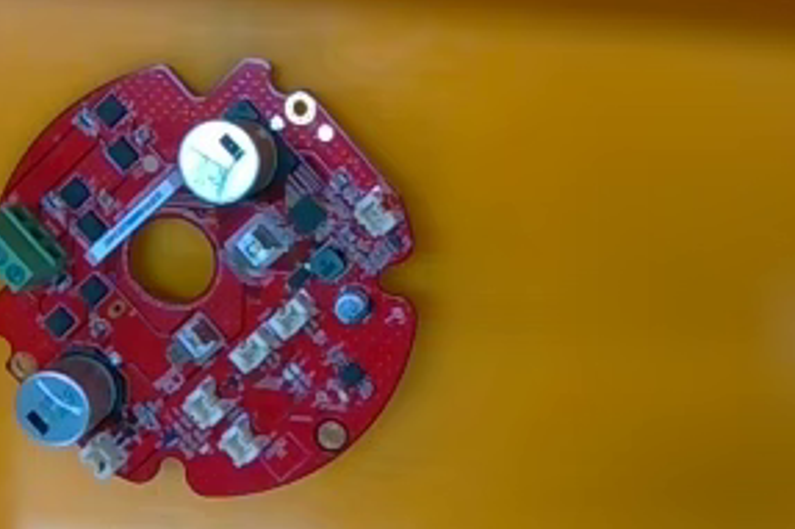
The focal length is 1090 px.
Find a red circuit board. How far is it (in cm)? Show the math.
Position in the image: (308, 397)
Endpoints: (51, 125), (361, 434)
Size in pixels = sqrt((361 - 51)**2 + (434 - 125)**2) = 438 px
True size ~ 9.1 cm
Depth = focal length * true size / size in pixels = 1090 * 9.1 / 438 = 22.6 cm
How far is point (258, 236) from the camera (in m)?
0.23
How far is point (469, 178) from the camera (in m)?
0.23
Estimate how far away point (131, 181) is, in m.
0.23
